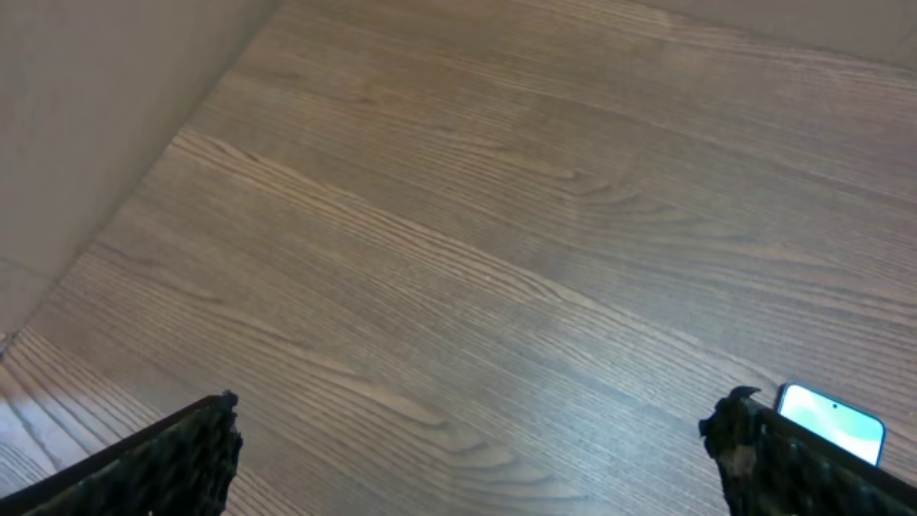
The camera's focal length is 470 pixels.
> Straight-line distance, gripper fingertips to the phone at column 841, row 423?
0.434 meters
